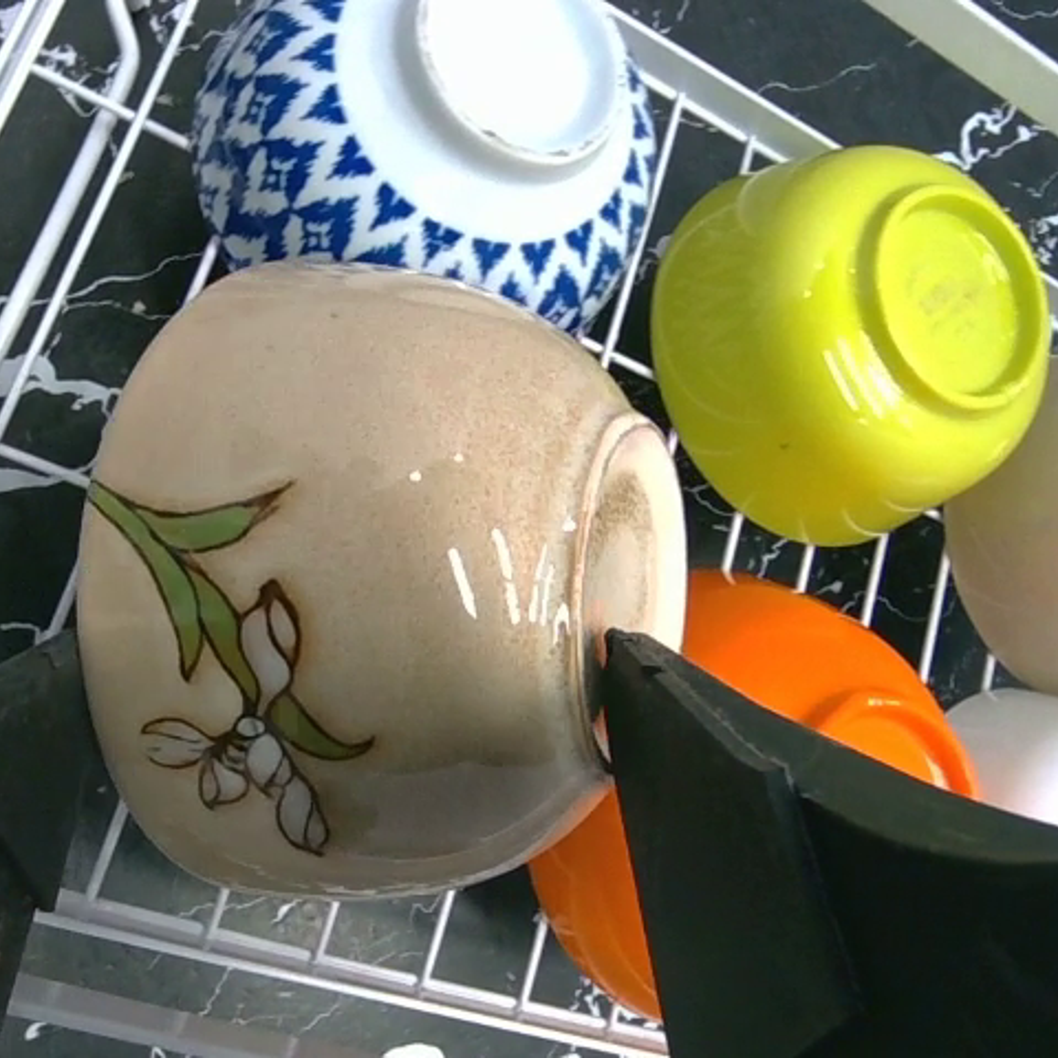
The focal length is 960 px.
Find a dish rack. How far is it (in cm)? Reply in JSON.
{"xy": [710, 104], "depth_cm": 27.5}
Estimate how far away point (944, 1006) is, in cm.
6.1
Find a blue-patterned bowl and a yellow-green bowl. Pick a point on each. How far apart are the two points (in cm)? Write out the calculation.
Blue-patterned bowl: pixel (419, 133), depth ~ 18.9 cm
Yellow-green bowl: pixel (847, 309), depth ~ 22.7 cm
Gap across the image ~ 10.6 cm
Depth gap = 22.7 - 18.9 = 3.8 cm
Distance = sqrt(gap across the image**2 + depth gap**2) = sqrt(10.6**2 + 3.8**2) = 11.3 cm
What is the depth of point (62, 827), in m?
0.13
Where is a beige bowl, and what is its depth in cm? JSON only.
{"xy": [386, 512], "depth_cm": 12.2}
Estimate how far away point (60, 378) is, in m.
0.25
